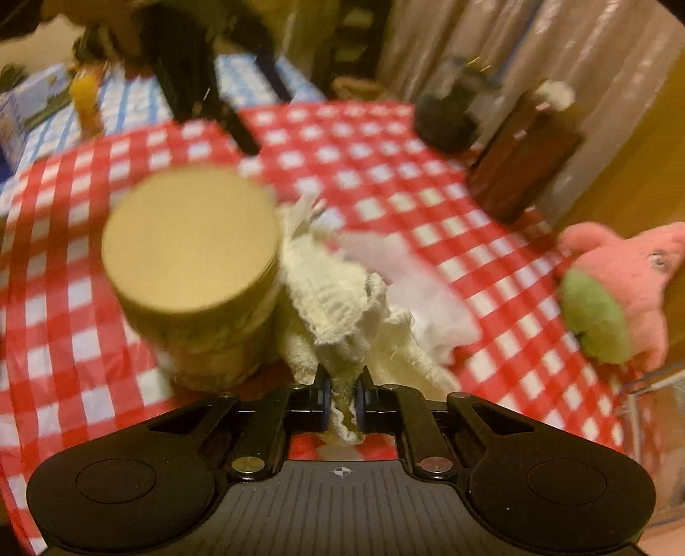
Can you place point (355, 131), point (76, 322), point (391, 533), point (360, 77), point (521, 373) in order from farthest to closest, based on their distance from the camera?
point (360, 77), point (355, 131), point (521, 373), point (76, 322), point (391, 533)

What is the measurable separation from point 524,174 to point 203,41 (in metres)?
0.405

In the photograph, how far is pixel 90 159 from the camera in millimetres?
280

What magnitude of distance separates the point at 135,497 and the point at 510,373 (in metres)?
0.330

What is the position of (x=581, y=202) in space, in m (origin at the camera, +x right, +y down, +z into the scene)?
(0.401, -0.154, 0.406)

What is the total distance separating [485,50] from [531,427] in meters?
1.679

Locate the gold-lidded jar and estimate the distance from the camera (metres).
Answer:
[193, 244], 0.115 metres

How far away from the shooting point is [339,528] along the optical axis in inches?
1.60

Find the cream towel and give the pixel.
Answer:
(338, 300)

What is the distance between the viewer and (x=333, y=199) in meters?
0.349

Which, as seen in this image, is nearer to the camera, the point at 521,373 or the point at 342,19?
the point at 521,373

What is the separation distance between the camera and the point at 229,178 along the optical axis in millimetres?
137

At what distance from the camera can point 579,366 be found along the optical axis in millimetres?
323

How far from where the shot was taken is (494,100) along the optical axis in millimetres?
405

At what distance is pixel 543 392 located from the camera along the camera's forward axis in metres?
0.287

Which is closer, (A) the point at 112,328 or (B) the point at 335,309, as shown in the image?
(B) the point at 335,309

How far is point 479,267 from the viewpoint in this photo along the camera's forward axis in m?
0.360

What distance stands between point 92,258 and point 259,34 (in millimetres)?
245

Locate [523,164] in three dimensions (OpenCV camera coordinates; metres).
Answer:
(0.247, -0.175, 0.355)
